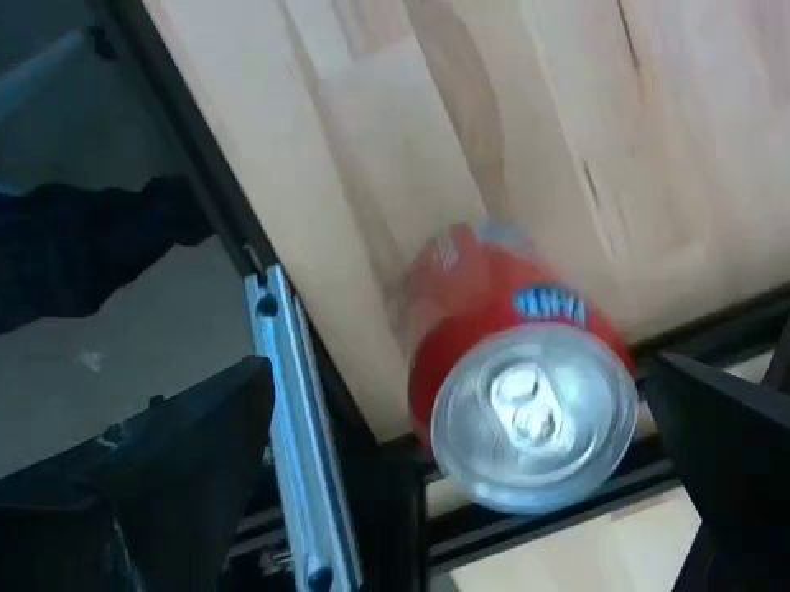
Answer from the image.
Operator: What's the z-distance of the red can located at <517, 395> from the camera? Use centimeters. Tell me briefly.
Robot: The red can located at <517, 395> appears at a camera distance of 13.7 centimeters.
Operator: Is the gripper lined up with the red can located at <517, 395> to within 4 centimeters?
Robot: Yes
